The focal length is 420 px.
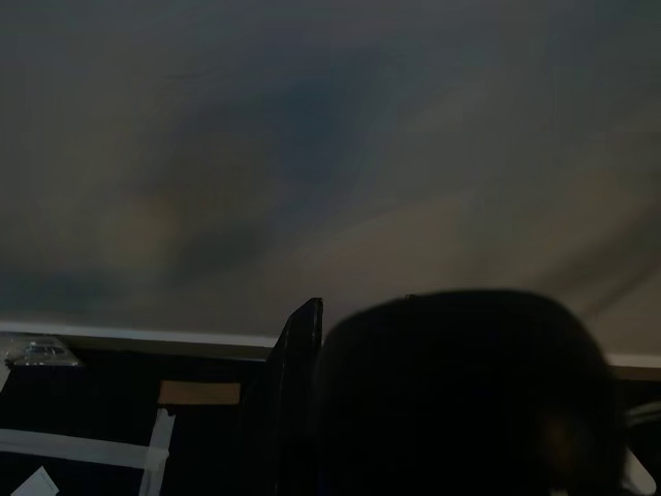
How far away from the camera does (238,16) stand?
190mm

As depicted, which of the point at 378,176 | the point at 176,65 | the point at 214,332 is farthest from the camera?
the point at 214,332

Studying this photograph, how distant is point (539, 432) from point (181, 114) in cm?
23.2

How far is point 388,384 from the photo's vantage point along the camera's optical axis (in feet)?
0.296

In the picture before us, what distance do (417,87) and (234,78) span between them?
0.316 ft

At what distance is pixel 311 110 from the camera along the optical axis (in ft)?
0.777

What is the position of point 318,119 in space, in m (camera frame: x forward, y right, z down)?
(0.243, -0.008, -0.075)

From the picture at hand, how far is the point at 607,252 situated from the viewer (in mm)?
356

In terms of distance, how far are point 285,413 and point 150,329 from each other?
0.570 m

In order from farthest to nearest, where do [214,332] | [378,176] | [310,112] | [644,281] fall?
1. [214,332]
2. [644,281]
3. [378,176]
4. [310,112]

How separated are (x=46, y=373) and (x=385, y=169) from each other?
2.030 ft

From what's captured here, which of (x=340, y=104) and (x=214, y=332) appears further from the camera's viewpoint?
(x=214, y=332)

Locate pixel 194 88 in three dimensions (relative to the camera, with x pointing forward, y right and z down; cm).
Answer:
(22.6, -7.5, -8.6)

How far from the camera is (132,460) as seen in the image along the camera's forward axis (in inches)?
22.28

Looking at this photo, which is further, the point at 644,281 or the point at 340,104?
the point at 644,281

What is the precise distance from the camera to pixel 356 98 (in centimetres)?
22.9

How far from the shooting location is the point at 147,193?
311mm

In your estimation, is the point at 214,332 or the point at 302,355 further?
the point at 214,332

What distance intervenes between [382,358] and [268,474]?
0.150 ft

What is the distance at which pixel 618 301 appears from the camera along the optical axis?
1.422 ft

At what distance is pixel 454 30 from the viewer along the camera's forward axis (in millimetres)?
193

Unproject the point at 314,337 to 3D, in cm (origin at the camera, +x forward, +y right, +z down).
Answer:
(8.3, -0.4, 1.8)

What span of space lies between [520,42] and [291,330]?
18.6 centimetres
